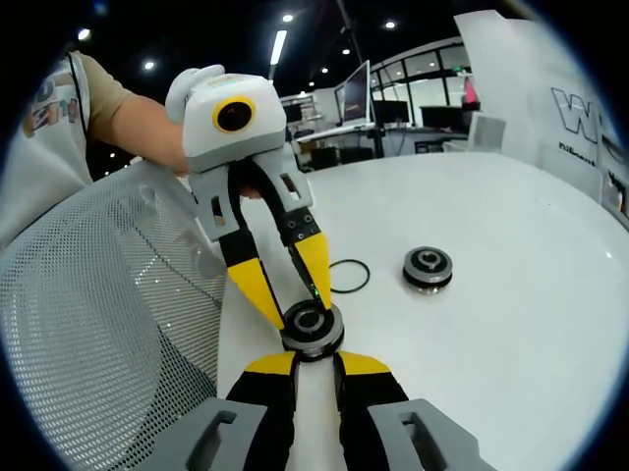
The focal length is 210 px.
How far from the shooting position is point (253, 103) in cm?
10.4

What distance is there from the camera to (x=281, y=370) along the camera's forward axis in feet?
0.279

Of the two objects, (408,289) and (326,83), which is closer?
(408,289)

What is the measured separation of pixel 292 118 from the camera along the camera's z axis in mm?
2682

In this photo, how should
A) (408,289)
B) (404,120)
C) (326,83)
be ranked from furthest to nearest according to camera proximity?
(326,83), (404,120), (408,289)

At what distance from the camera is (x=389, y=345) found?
11.8 cm

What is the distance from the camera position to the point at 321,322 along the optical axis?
0.122 metres

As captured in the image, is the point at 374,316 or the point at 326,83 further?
the point at 326,83

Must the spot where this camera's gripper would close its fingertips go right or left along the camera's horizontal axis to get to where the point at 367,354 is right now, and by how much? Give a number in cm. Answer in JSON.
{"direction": "right", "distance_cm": 2.8}

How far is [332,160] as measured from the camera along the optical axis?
2.914 m

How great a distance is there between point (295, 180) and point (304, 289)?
9.1cm

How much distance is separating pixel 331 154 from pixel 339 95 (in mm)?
2209

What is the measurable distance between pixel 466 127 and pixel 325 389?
2513mm

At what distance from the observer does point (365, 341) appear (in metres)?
0.125

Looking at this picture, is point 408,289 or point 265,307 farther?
point 408,289

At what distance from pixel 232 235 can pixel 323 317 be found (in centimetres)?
7.7

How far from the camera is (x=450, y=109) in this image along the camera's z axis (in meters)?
1.809

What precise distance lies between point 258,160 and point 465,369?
7.97 inches

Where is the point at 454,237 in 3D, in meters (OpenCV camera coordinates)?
(0.154, -0.015, 0.196)

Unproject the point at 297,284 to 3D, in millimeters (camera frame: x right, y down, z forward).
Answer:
(-17, 30, 186)

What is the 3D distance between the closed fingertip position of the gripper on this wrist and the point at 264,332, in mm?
47

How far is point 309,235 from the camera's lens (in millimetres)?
131

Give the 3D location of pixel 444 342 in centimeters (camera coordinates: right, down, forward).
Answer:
(8.3, 6.0, 10.8)

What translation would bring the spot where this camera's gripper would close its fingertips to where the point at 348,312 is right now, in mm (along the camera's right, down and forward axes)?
(20, -16, 23)

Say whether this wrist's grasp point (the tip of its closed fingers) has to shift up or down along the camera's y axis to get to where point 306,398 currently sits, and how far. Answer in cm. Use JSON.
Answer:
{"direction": "down", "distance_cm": 2.4}

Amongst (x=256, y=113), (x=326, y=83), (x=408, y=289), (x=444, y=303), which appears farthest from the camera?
(x=326, y=83)

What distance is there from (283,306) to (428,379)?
121 mm
